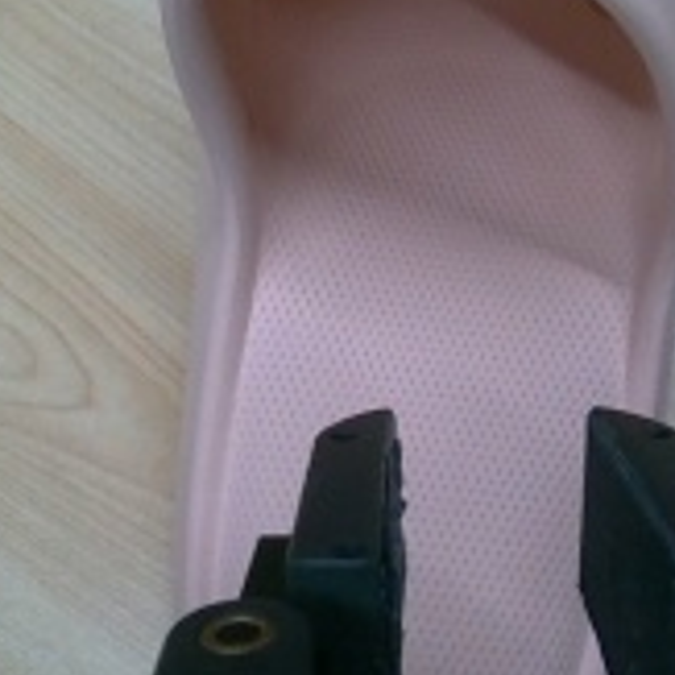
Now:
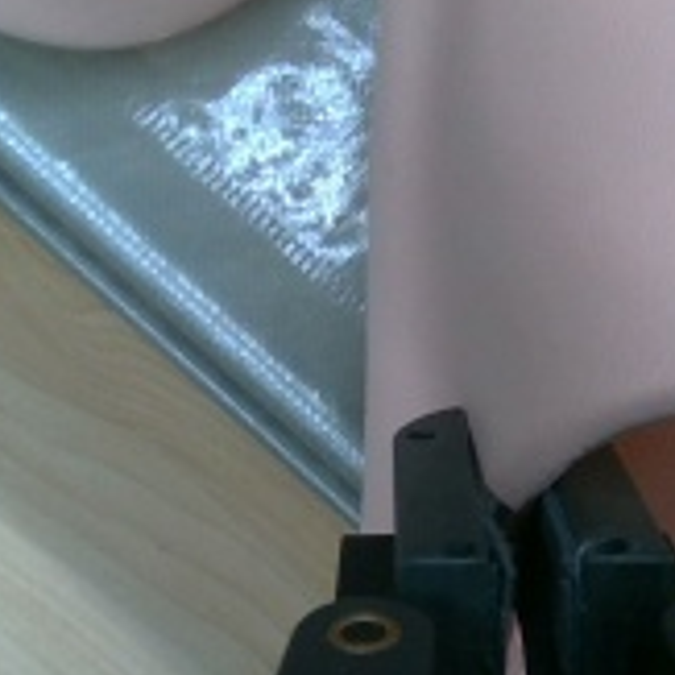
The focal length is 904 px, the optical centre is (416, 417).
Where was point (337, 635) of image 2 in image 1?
on the gripper
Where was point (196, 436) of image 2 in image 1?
out of view
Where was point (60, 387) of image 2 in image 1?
out of view
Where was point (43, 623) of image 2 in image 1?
out of view
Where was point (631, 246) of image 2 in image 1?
out of view
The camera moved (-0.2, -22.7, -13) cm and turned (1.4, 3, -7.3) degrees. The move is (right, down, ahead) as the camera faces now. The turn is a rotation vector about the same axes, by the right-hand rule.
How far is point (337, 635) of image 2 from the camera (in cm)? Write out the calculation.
Match in image 1: it moves with the camera, so can't triangulate
Estimated depth ≈ 7.0 cm
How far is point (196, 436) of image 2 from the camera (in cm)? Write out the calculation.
Match in image 1: out of view, so can't triangulate
Estimated depth ≈ 34.3 cm
